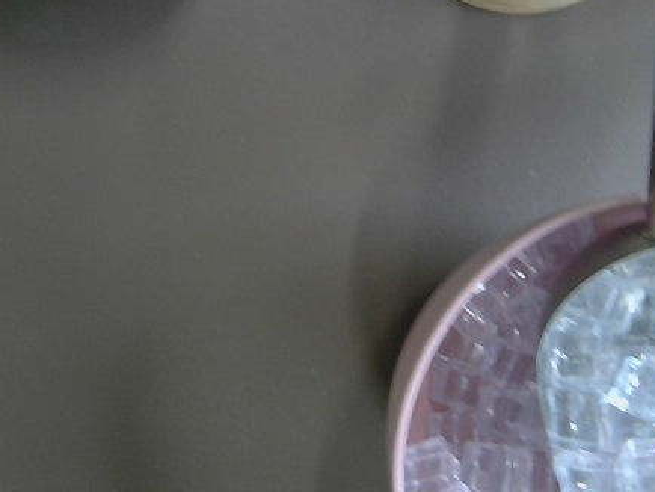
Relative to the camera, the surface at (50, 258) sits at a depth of 12.6 inches.
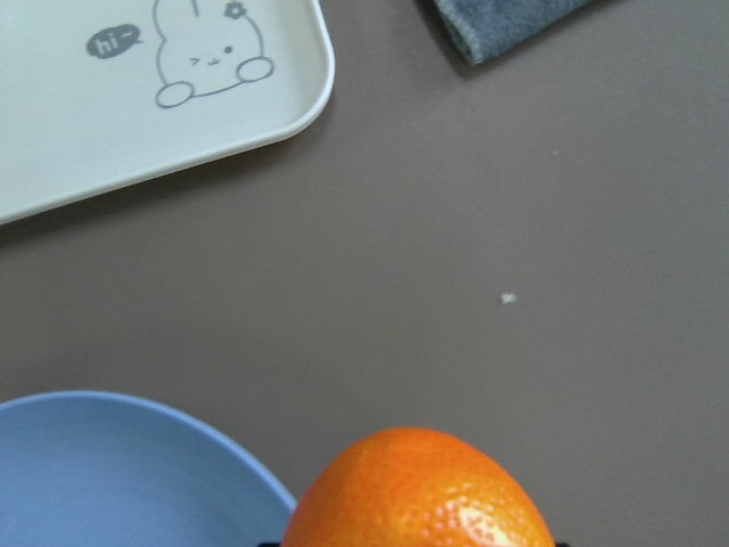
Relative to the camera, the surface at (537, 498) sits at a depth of 8.7 inches.
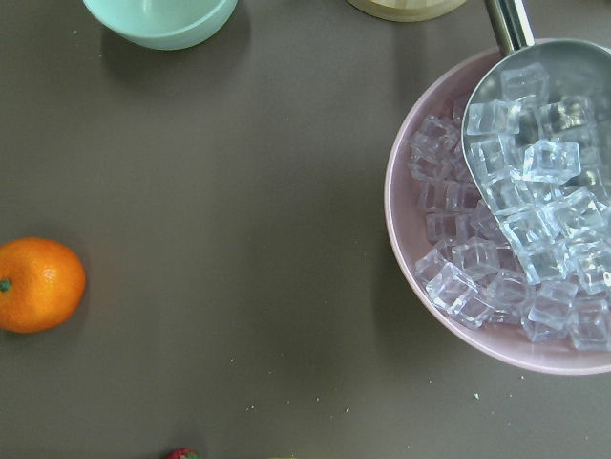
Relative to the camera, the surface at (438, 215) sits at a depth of 13.1 inches.
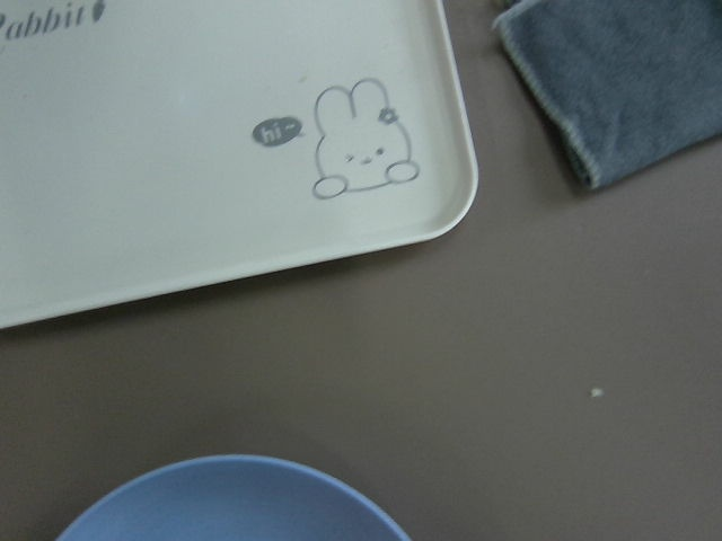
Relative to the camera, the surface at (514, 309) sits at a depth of 11.4 inches.
